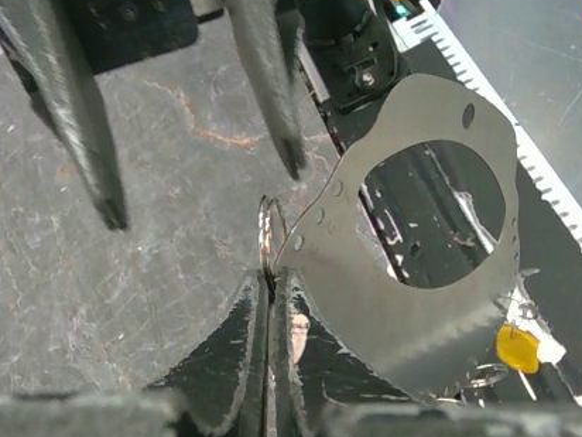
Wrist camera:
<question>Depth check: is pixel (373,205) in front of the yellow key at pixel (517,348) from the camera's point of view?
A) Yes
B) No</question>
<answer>B</answer>
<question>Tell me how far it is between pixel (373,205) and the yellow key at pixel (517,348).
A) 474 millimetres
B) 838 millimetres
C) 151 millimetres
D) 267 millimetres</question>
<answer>C</answer>
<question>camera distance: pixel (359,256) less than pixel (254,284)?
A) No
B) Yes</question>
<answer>A</answer>
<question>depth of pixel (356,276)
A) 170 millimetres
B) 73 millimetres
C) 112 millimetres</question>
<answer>A</answer>
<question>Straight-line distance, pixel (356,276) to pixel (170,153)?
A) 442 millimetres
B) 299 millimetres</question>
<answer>A</answer>
